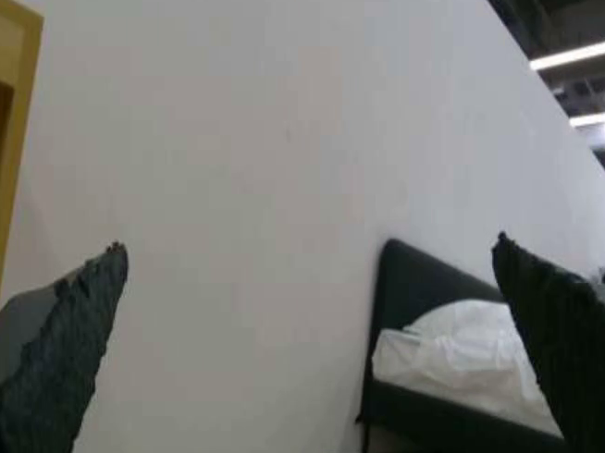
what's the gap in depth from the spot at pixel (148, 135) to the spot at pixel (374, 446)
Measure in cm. 72 centimeters
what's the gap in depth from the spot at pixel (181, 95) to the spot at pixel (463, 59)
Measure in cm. 119 centimeters
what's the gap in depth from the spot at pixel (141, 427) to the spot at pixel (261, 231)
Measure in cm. 31 centimeters
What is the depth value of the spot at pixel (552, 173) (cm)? 358 centimeters
